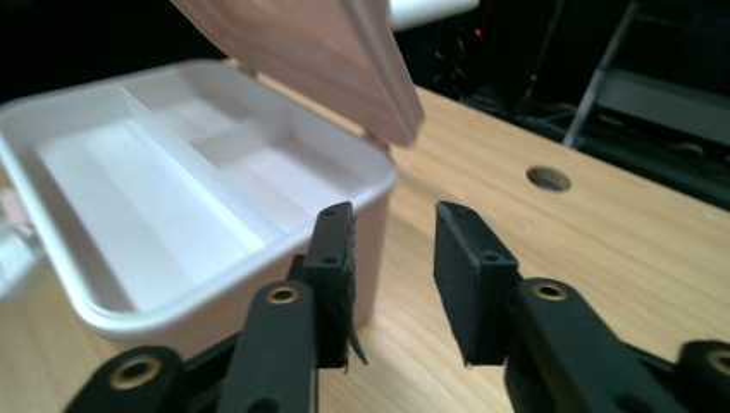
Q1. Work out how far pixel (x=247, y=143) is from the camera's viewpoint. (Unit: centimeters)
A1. About 24.6 centimeters.

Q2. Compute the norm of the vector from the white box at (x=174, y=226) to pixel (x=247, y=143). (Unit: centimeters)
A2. About 7.5 centimeters.

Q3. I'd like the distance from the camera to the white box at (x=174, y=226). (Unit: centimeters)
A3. About 19.8 centimeters.

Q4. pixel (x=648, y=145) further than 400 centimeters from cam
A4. No.

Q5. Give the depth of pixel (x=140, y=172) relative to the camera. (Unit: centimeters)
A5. About 23.1 centimeters.

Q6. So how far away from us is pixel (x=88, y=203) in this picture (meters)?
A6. About 0.207 meters.

